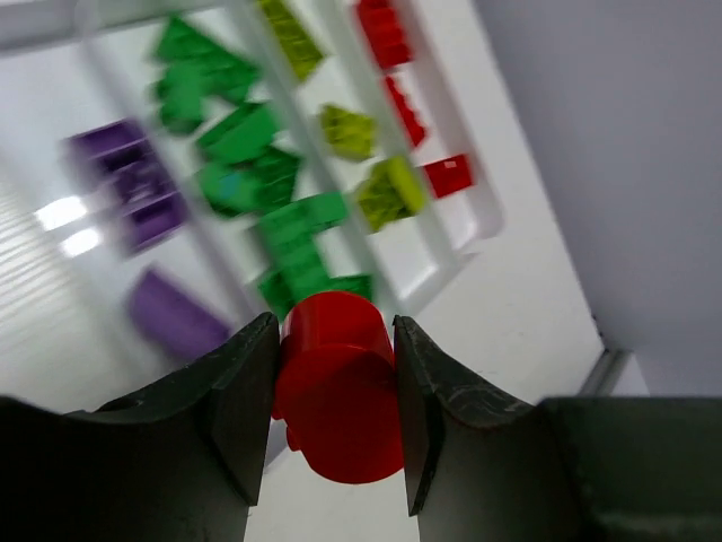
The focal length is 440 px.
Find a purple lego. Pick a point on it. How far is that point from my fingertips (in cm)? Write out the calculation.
Where the fingertips would meet: pixel (336, 325), depth: about 14.9 cm
Purple lego: pixel (164, 313), depth: about 23.3 cm
Ahead = object depth - fingertip depth = 23.3 - 14.9 = 8.4 cm
Right of the fingertips: about -9.4 cm
Down from the fingertips: about 0.3 cm
Distance = sqrt(ahead^2 + right^2 + down^2) = sqrt(8.4^2 + (-9.4)^2 + 0.3^2) = 12.6 cm
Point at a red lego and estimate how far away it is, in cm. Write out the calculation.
Position in the image: (449, 175)
Opposite edges: (444, 159), (455, 191)
Span in the image = sqrt((455 - 444)^2 + (191 - 159)^2) = 34 px
True span: about 3.0 cm
Distance = focal length * true span / span in the image = 440 * 3.0 / 34 = 38.8 cm
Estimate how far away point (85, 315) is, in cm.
24.2
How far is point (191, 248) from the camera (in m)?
0.276
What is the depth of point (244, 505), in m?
0.099
